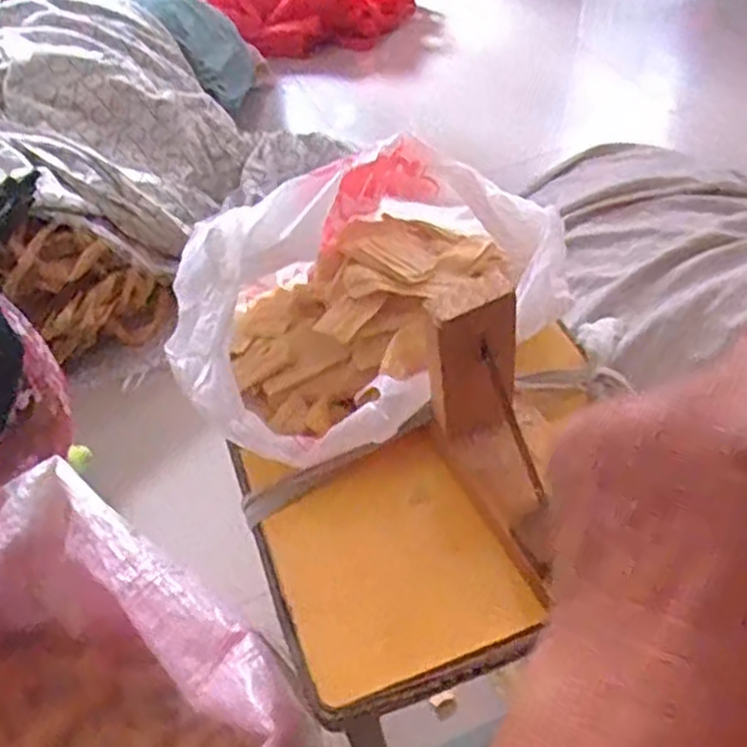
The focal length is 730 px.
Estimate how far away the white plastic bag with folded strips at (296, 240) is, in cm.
44.6
